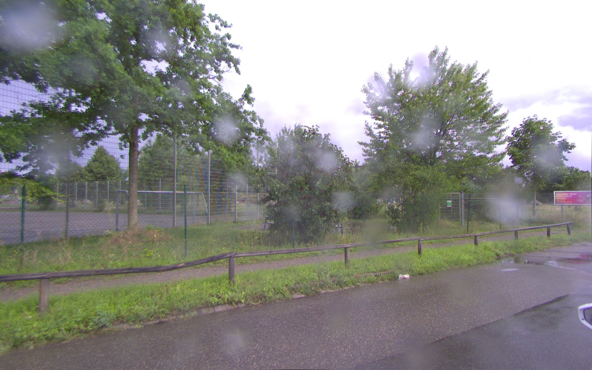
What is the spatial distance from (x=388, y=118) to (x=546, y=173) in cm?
1330

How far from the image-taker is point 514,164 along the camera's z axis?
2110 centimetres

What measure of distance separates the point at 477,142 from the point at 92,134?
665 inches

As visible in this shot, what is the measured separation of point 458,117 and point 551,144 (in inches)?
325

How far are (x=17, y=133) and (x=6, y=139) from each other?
0.23 metres

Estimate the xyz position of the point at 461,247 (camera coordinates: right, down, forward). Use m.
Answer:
(4.48, 1.58, 8.31)

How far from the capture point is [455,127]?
16048 mm

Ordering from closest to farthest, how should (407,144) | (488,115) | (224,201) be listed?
(488,115) < (407,144) < (224,201)

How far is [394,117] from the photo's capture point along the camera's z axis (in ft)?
51.6

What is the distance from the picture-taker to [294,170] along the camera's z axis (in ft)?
34.0

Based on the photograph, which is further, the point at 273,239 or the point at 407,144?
the point at 407,144

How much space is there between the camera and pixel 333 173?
32.0 feet

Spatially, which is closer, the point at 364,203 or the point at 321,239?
the point at 321,239

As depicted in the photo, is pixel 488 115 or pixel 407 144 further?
pixel 407 144

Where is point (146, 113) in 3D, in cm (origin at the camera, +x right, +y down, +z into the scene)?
(-596, -279, 1193)

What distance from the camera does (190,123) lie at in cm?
1361

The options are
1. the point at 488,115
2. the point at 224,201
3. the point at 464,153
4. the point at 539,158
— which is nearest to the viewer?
the point at 488,115

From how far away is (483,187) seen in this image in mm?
22826

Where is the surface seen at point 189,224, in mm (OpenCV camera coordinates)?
(-5869, 1943, 16411)

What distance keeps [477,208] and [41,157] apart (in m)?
23.4

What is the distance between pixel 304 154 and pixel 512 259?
23.9 ft

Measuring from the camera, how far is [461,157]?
18563mm

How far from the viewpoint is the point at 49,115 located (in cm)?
828
